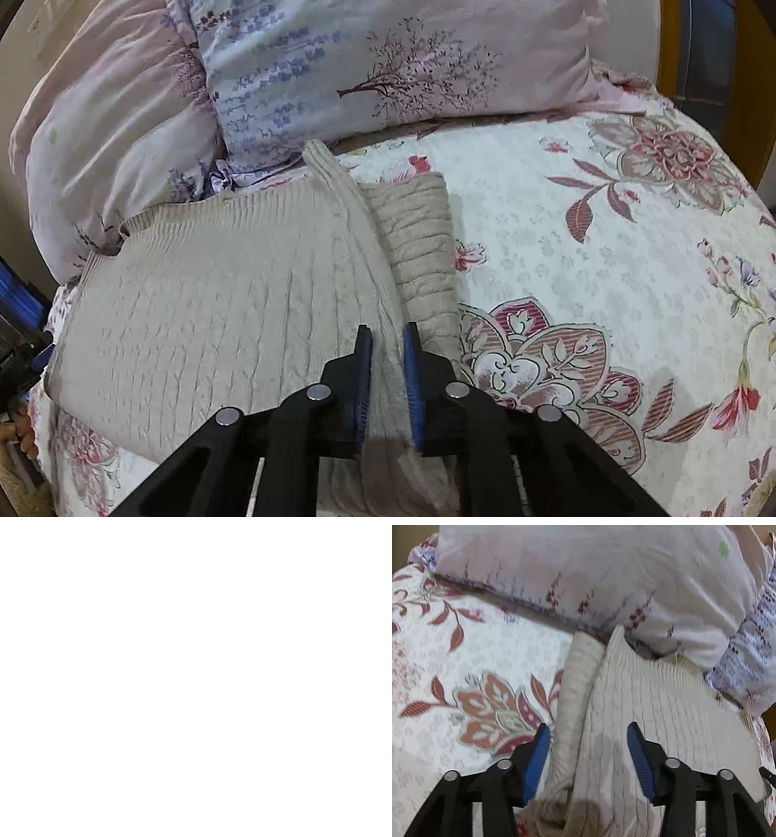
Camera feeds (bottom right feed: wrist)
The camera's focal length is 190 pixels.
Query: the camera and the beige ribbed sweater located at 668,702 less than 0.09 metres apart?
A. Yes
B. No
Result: B
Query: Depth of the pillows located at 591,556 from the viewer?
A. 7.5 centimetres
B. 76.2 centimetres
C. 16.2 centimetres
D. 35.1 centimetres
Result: C
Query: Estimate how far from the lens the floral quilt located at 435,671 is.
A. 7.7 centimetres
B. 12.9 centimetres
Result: B
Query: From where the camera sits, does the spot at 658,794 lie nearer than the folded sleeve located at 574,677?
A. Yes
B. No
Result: A
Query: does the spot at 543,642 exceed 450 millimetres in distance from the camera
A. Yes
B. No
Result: B
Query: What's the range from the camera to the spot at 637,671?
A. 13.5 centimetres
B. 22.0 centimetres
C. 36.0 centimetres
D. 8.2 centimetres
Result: B
